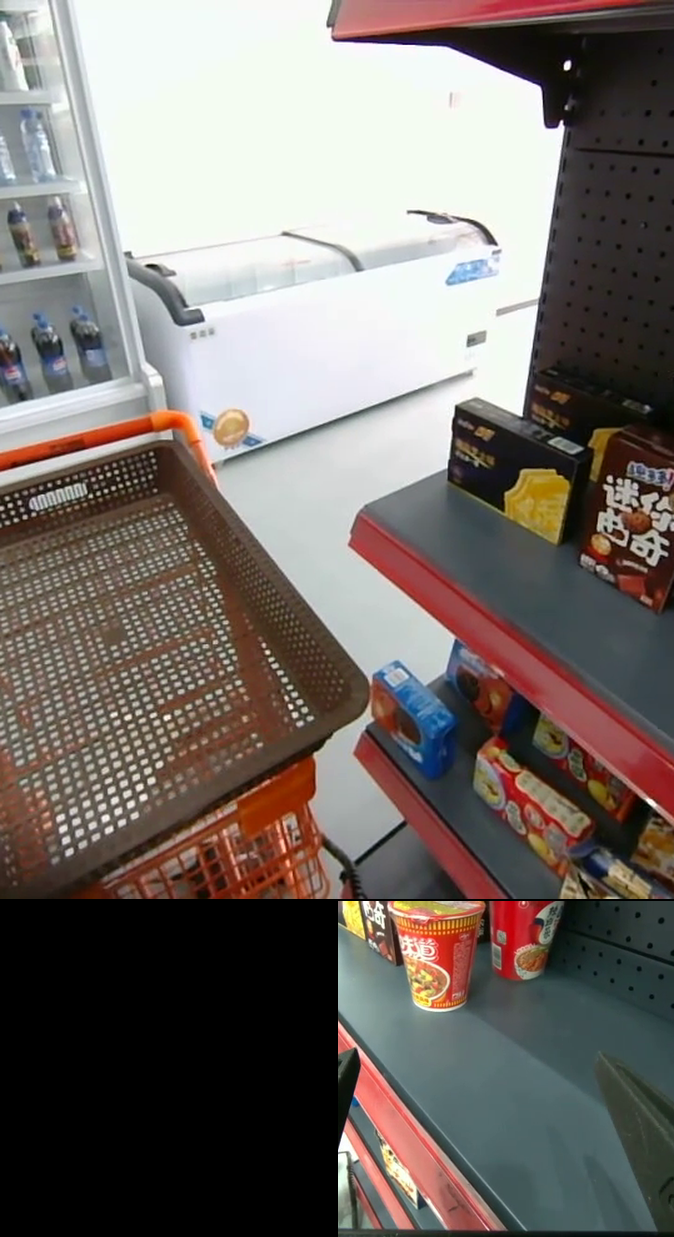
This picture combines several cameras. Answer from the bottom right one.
Please estimate how far the red cup noodle at 435,957 lies from the grey shelf board at 533,1088.
A) 25.3 cm
B) 16.7 cm
C) 57.6 cm
D) 38.1 cm
Answer:
B
Is the grey shelf board at 533,1088 in excess of 13 cm from the lens?
A) Yes
B) No
Answer:
A
Quick one: depth of the spot at pixel 446,1019?
A) 24.5 cm
B) 35.3 cm
Answer:
B
